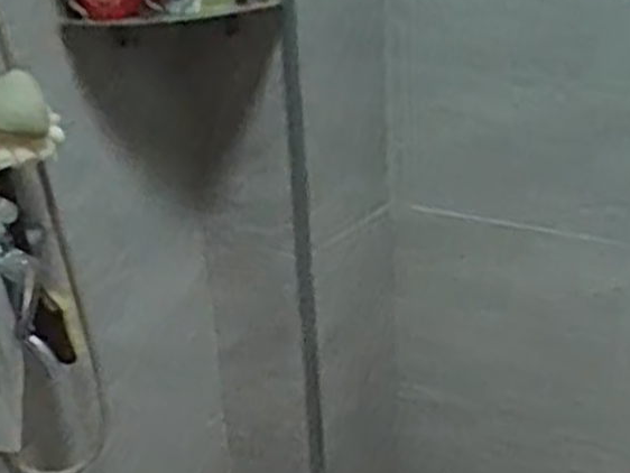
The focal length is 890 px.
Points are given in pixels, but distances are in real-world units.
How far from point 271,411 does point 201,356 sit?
0.590ft

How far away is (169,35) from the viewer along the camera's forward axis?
1.415 m

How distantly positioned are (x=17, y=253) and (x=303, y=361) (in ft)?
2.096

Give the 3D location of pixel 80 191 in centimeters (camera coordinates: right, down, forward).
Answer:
(-39.9, -7.7, 150.4)

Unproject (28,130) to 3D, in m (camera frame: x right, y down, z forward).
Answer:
(-0.372, -0.137, 1.149)

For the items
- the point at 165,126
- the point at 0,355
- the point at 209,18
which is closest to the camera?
the point at 0,355

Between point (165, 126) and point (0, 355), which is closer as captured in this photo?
point (0, 355)

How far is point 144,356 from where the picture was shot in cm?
156.2

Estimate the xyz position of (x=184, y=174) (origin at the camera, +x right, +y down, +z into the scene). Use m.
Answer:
(-0.228, -0.109, 1.556)

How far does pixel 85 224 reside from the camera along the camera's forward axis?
1.521 meters

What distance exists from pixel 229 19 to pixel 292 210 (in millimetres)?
353

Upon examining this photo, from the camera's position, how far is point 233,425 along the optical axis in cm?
171.1

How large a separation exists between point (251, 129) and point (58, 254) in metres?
0.403

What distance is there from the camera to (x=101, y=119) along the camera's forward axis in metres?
1.449

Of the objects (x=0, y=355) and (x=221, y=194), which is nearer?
(x=0, y=355)

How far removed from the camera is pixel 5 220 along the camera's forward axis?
1.139m

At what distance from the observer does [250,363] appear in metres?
1.664

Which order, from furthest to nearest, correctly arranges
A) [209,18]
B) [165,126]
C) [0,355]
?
1. [165,126]
2. [209,18]
3. [0,355]

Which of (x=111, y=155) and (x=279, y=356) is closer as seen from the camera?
(x=111, y=155)

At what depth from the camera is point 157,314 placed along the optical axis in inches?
62.82

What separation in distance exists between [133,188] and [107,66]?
0.217m

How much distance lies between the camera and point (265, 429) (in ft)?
5.577
